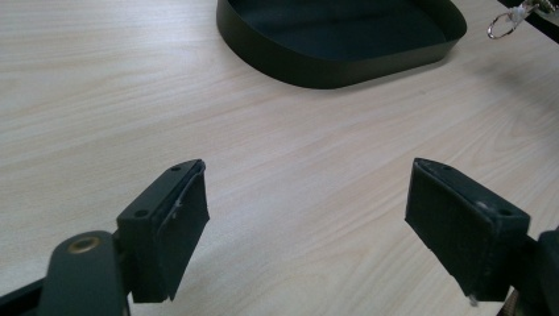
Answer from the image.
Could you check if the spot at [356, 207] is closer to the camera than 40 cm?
Yes
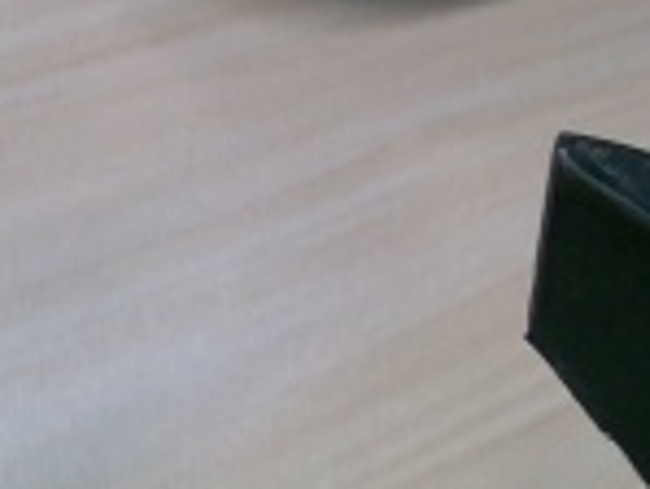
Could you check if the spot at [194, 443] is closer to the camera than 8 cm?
No
